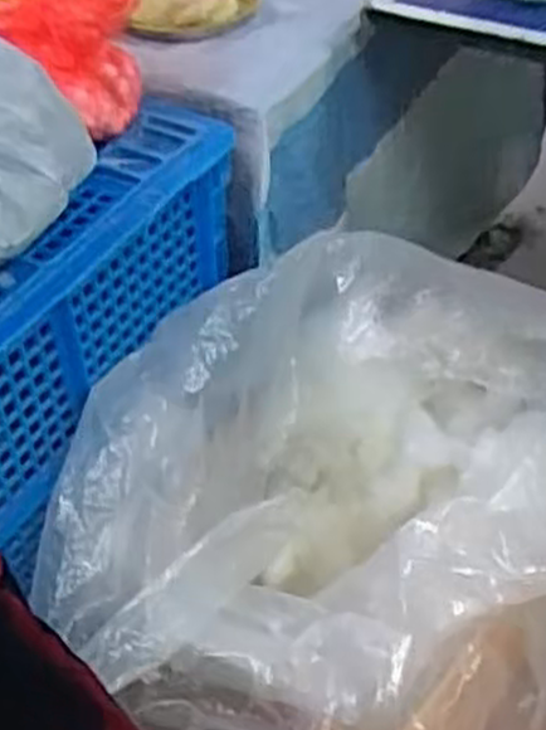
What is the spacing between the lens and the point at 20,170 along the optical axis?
630 mm

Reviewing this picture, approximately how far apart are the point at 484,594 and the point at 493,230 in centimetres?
92.5

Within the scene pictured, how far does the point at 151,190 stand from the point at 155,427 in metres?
0.176

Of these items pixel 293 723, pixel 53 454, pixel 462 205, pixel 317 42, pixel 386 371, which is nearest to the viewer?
pixel 293 723

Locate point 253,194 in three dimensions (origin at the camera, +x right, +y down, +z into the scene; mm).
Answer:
(-17, -136, 829)

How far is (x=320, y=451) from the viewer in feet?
2.885

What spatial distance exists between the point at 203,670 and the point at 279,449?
0.219 meters

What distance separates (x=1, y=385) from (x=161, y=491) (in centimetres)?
14.1

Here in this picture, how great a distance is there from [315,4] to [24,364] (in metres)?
0.491

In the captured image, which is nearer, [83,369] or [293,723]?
[293,723]

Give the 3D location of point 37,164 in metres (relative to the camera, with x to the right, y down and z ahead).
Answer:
(-0.150, -0.126, 0.638)

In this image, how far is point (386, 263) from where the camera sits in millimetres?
838

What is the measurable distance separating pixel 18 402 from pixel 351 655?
290 millimetres

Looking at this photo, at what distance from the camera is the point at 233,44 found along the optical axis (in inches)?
35.20

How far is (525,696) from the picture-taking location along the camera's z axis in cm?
75.8

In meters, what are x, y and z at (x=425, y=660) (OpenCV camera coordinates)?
(0.106, 0.205, 0.680)

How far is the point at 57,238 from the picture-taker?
2.332ft

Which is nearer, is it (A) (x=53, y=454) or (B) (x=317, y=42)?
(A) (x=53, y=454)

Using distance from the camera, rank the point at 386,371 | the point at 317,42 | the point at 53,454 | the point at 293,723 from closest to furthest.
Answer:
the point at 293,723 → the point at 53,454 → the point at 386,371 → the point at 317,42

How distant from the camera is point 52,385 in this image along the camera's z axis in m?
0.704

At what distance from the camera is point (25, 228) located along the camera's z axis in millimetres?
624

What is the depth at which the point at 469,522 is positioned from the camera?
739 millimetres

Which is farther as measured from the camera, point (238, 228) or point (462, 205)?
point (462, 205)
